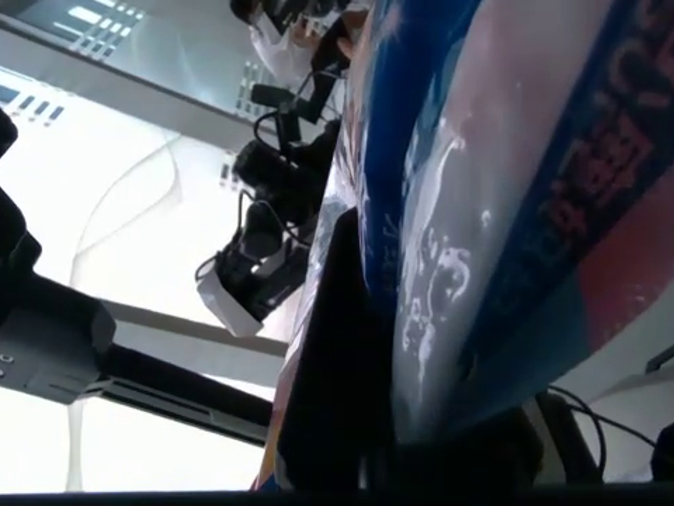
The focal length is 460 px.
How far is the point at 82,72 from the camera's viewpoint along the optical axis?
111.30 inches

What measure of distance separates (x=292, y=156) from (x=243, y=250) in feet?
0.580

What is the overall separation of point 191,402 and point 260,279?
0.378m

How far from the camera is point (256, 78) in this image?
3525mm

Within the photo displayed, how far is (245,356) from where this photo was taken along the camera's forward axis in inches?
71.65

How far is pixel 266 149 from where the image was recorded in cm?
62.2

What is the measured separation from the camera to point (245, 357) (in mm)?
1824

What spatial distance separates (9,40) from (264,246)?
3004mm

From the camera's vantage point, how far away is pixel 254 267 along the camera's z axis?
74.3 cm

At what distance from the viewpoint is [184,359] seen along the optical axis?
1759mm

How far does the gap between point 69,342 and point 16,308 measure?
0.135 feet

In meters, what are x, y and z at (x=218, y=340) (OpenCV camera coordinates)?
(-0.459, 0.340, 1.771)

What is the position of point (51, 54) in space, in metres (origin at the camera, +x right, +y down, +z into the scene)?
(-1.756, -1.223, 2.761)

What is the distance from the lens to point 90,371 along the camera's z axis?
0.324 metres

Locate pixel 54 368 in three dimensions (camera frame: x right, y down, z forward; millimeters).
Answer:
(-196, 81, 314)

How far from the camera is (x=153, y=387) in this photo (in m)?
0.358

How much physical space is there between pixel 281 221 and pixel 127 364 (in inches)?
14.36
